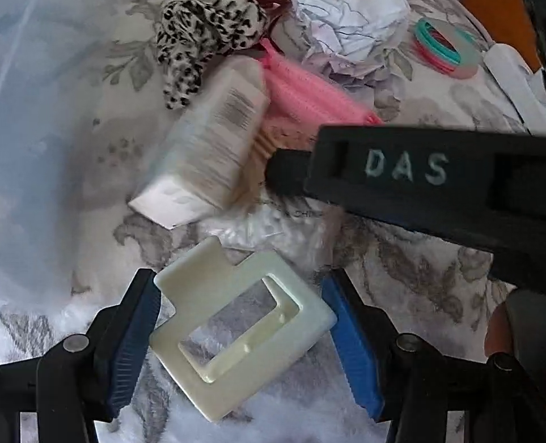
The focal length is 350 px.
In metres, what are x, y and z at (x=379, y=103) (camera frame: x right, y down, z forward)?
(0.077, -0.081, 0.227)

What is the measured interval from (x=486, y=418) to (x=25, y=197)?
0.491ft

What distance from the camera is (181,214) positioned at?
14.7 cm

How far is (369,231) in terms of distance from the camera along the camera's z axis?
18.3 cm

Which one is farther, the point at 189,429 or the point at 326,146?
the point at 189,429

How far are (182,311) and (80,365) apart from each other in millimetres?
47

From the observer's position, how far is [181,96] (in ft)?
0.554

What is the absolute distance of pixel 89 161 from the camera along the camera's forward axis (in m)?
0.170

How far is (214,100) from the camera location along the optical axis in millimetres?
145

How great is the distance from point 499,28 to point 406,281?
35.2 cm

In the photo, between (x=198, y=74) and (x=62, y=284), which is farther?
(x=198, y=74)

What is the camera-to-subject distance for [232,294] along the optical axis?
11.7 cm

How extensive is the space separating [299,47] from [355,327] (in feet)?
0.693

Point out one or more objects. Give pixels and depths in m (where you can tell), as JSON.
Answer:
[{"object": "crumpled paper", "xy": [348, 24], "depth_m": 0.158}, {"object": "cream clip", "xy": [240, 322]}, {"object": "floral cloth", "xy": [410, 251], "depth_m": 0.183}, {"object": "leopard scrunchie", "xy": [206, 35], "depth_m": 0.156}]

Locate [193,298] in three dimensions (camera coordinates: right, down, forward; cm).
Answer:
(-2.7, 2.7, 11.5)

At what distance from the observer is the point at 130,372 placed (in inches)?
3.21

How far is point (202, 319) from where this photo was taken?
0.112m

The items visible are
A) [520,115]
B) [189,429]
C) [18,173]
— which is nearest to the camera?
[18,173]
